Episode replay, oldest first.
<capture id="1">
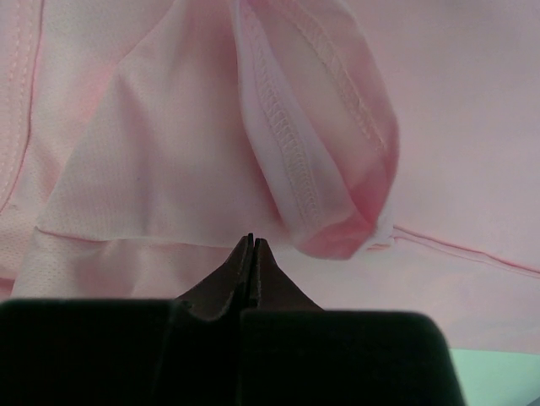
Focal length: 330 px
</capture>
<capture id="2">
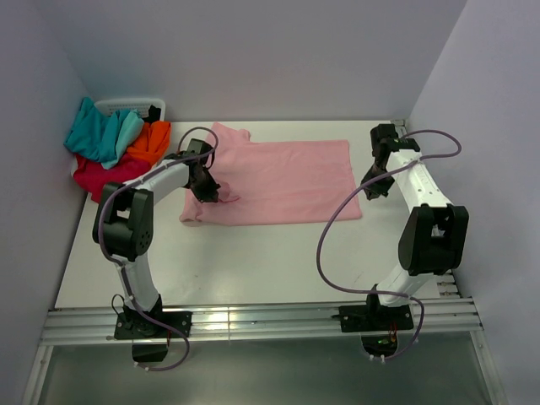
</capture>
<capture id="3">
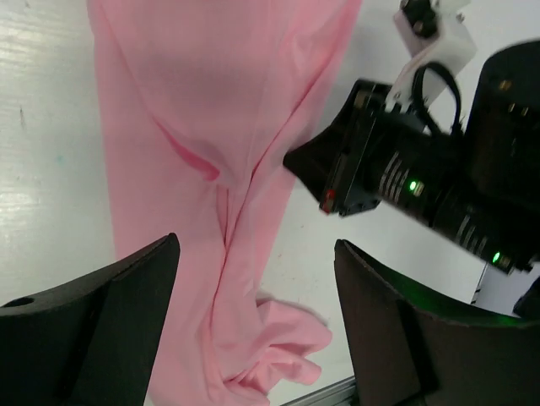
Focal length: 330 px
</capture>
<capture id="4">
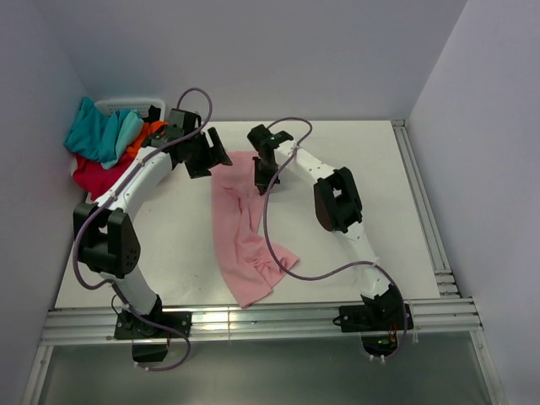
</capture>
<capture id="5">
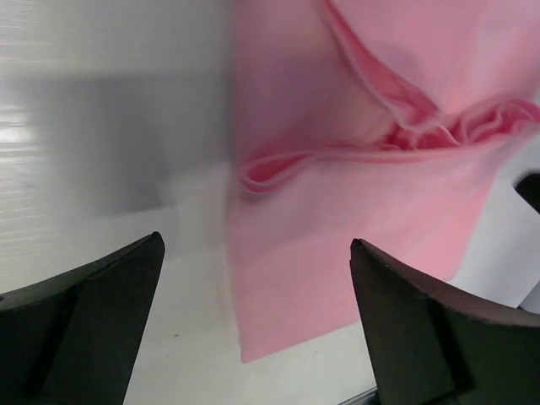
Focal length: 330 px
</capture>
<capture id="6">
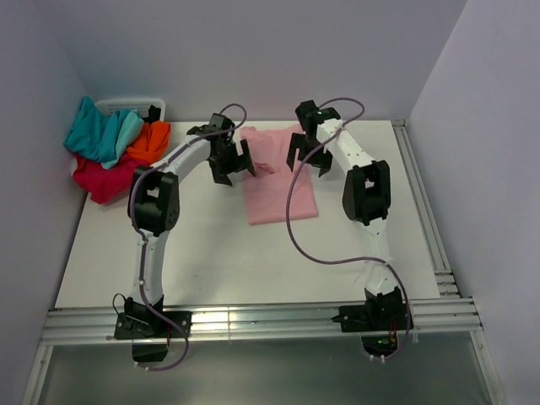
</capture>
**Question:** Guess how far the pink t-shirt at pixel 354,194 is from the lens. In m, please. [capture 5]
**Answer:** 0.219 meters.

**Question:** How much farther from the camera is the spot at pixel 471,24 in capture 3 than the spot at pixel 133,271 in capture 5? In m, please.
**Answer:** 0.282 meters.

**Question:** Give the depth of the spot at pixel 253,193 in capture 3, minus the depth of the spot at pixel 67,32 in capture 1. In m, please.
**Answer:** 0.223 meters.

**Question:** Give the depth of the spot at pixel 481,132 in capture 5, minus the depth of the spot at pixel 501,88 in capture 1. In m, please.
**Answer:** 0.070 meters.

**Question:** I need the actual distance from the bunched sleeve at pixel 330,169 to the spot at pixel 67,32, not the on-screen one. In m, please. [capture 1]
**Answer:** 0.120 meters.

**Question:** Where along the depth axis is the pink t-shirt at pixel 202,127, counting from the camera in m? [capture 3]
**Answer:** 0.281 meters.

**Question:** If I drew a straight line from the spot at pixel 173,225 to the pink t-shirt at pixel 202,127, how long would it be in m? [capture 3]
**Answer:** 0.092 meters.

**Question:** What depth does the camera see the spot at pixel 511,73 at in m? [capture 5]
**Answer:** 0.215 meters.

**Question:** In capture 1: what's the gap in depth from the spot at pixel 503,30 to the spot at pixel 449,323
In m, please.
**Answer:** 0.154 meters.

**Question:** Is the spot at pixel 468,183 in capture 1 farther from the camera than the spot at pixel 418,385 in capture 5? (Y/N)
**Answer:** Y.

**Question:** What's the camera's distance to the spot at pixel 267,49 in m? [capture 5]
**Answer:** 0.141 meters.

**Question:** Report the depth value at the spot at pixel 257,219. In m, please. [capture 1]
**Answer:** 0.180 meters.

